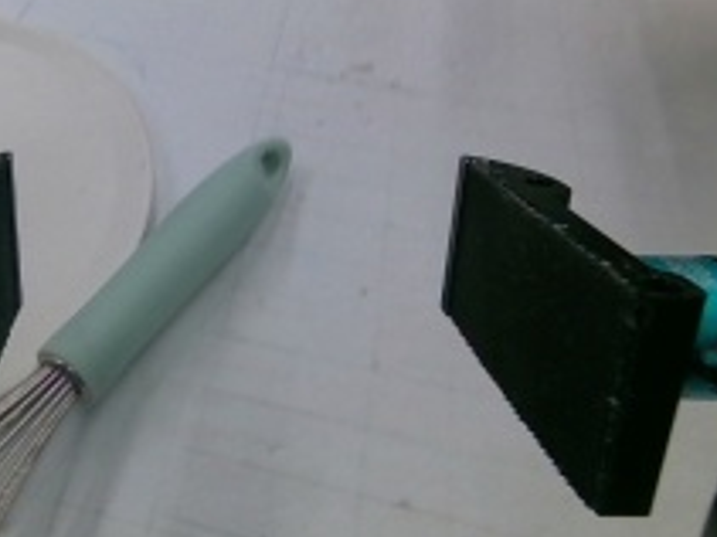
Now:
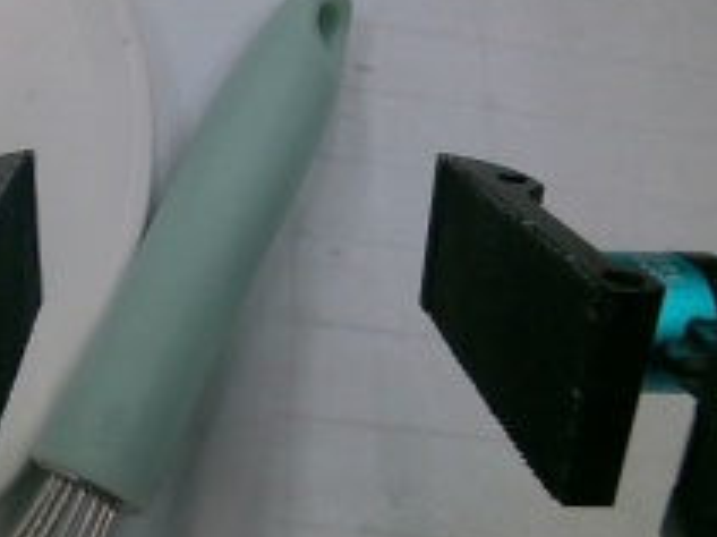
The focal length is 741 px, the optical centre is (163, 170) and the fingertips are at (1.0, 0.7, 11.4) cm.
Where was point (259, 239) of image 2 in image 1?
[205, 276]
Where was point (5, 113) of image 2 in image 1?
[64, 199]
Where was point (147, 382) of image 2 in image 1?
[114, 322]
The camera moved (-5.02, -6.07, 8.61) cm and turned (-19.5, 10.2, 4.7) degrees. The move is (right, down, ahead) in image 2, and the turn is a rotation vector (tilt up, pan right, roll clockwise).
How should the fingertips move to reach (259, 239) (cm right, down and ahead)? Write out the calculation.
Same point in image 1: (205, 276)
Lens distortion: small
Corrected for the turn = (205, 276) rotated by (19.5, -10.2, -4.7) degrees = (69, 22)
Parallax in y = 22 − 239 = -217 px
Pixels from centre = 22 − 170 = -148 px
Depth = (focal length × move down − pixels from centre × move ahead) ÷ parallax = (741 × (-6.07) − (-148) × 8.61) ÷ (-217) = (-4497.87 − (-1274.28)) ÷ (-217) = -3223.59 ÷ (-217) = 14.9 cm
Right of the camera = (x − centre x) × depth ÷ focal length = (259 − 163) × 14.9 ÷ 741 = 1.9 cm
Down from the camera = (y − centre y) × depth ÷ focal length = (239 − 170) × 14.9 ÷ 741 = 1.4 cm
Offset = (right, down, depth) − fingertips = (1.9, 1.4, 14.9) − (1.0, 0.7, 11.4) = (0.9, 0.7, 3.5) cm
Would the fingertips close on that exact spot? no
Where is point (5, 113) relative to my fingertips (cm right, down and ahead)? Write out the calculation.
Same point in image 1: (64, 199)
Lens distortion: small
Corrected for the turn = (64, 199) rotated by (19.5, -10.2, -4.7) degrees = (-92, -50)
Parallax in y = -50 − 113 = -163 px
Pixels from centre = -50 − 170 = -220 px
Depth = (focal length × move down − pixels from centre × move ahead) ÷ parallax = (741 × (-6.07) − (-220) × 8.61) ÷ (-163) = (-4497.87 − (-1894.2)) ÷ (-163) = -2603.67 ÷ (-163) = 16.0 cm
Right of the camera = (x − centre x) × depth ÷ focal length = (5 − 163) × 16.0 ÷ 741 = -3.4 cm
Down from the camera = (y − centre y) × depth ÷ focal length = (113 − 170) × 16.0 ÷ 741 = -1.2 cm
Offset = (right, down, depth) − fingertips = (-3.4, -1.2, 16.0) − (1.0, 0.7, 11.4) = (-4.4, -1.9, 4.6) cm
Would the fingertips close on that exact spot? no
